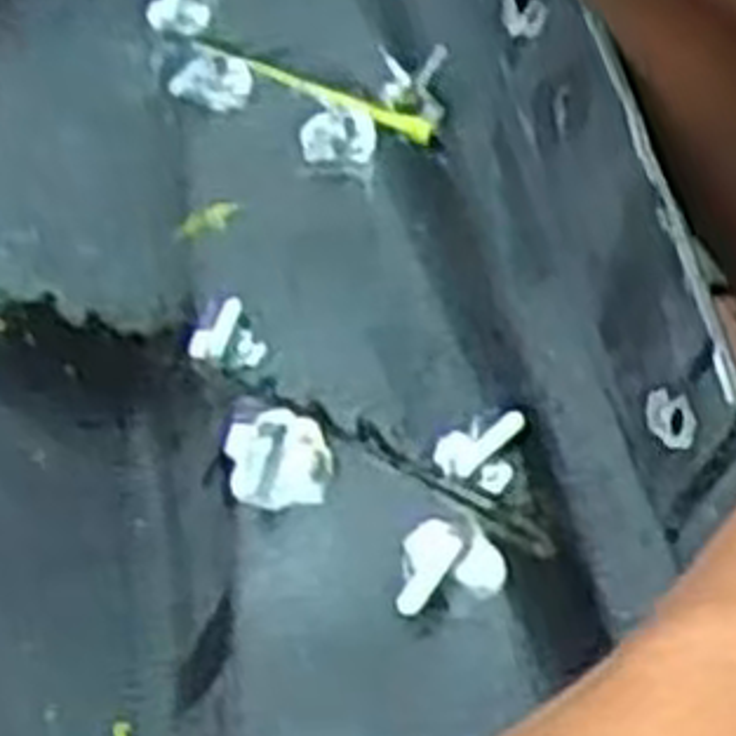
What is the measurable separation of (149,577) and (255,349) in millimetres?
67

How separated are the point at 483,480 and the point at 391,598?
49 mm

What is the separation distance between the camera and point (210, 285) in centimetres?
45.2

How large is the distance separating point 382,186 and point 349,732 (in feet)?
0.516

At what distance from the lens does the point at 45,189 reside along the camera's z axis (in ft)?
1.621

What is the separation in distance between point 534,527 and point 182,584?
0.264ft

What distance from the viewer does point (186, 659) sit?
15.15 inches

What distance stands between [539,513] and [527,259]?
0.082 meters

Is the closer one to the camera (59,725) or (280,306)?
(59,725)

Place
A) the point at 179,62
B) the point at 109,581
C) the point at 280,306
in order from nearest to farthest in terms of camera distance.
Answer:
the point at 109,581 → the point at 280,306 → the point at 179,62

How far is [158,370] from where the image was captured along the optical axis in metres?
0.442

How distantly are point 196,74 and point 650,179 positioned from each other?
16.5 centimetres

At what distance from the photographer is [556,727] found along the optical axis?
227 mm

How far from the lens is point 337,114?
0.461 meters

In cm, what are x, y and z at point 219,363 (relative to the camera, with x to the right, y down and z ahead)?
(-3.7, -0.1, 43.9)

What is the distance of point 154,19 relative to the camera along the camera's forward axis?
0.541m

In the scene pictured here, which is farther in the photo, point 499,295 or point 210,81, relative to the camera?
point 210,81

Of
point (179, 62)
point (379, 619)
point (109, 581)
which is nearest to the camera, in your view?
point (379, 619)

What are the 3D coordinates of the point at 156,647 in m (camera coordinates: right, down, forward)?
(-0.046, 0.061, 0.388)

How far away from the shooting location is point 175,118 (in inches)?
19.01

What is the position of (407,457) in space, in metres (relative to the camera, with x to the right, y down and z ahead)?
(0.009, 0.021, 0.411)

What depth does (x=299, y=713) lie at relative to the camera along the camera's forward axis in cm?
35.4

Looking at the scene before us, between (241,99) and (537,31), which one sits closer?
(537,31)
